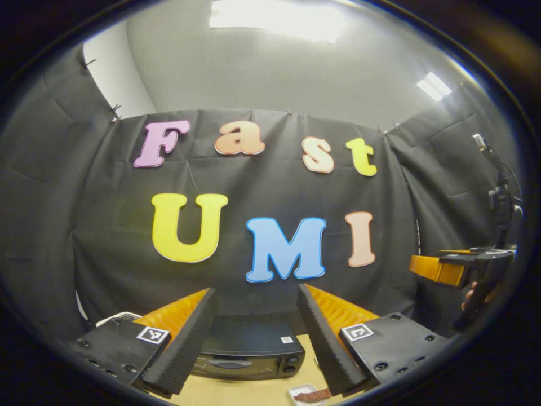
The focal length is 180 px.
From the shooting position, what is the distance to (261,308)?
650 millimetres

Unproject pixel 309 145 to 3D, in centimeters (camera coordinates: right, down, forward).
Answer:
(22.3, -36.9, 95.8)

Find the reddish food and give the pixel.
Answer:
[312,396]

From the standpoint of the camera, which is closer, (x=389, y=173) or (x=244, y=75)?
(x=389, y=173)

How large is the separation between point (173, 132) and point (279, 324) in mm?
1208

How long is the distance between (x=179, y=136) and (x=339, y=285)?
122.2 cm

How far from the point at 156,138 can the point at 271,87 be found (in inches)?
70.48

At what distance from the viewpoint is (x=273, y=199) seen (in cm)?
81.8

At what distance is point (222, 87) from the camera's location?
1.870 m

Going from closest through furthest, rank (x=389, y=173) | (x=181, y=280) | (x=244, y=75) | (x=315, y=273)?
1. (x=181, y=280)
2. (x=315, y=273)
3. (x=389, y=173)
4. (x=244, y=75)

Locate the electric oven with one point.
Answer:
[247, 352]

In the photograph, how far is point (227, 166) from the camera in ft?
2.744

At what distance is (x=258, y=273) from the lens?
27.53 inches

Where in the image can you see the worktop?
(252, 389)

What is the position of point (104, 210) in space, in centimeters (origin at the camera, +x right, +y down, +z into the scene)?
(-83.1, 3.8, 62.1)

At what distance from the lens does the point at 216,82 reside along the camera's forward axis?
1782 mm

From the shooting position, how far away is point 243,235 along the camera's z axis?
0.742 metres

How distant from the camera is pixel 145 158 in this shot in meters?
0.780

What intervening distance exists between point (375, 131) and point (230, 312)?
1.598 metres

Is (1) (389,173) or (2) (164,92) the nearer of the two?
(1) (389,173)
